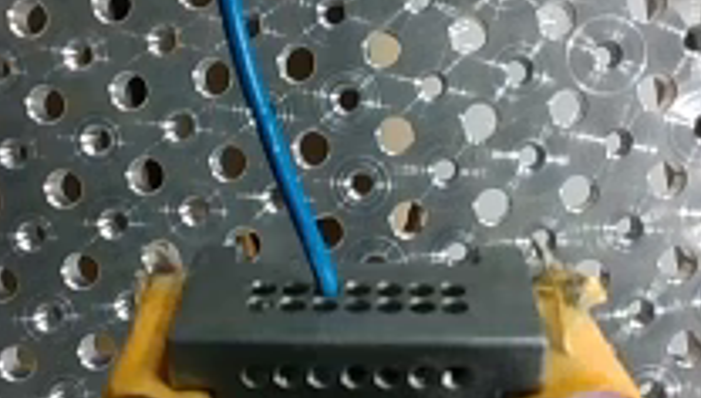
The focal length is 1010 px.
Question: Which of point (331, 298) and point (699, 278) is the camera farther from?
Answer: Farther: point (699, 278)

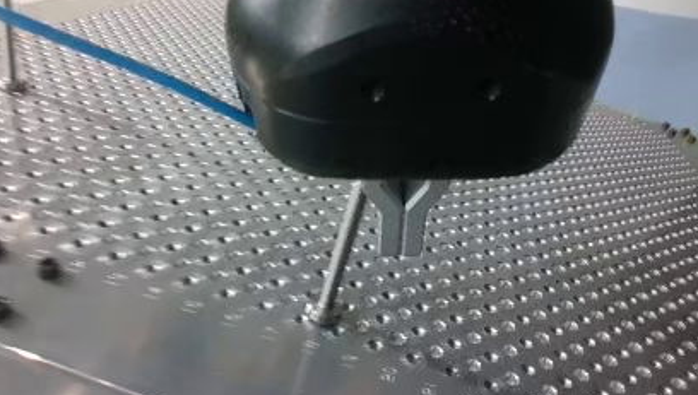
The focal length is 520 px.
Question: Which of point (632, 218) and point (591, 151) is the camera farther from?
Answer: Farther: point (591, 151)

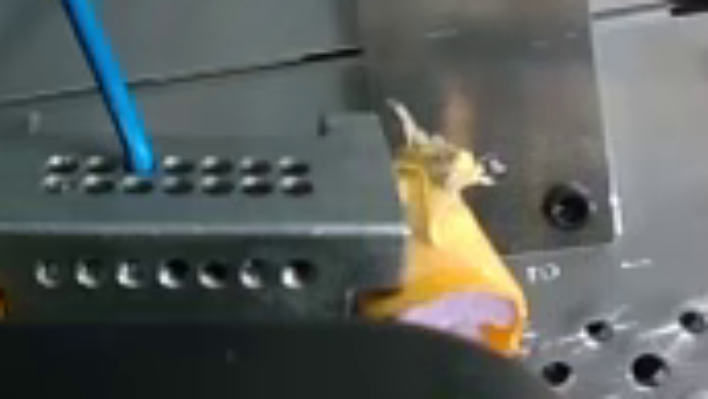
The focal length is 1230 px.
Question: Which of point (286, 306) and point (545, 248) is the camera farther from?
Answer: Farther: point (545, 248)

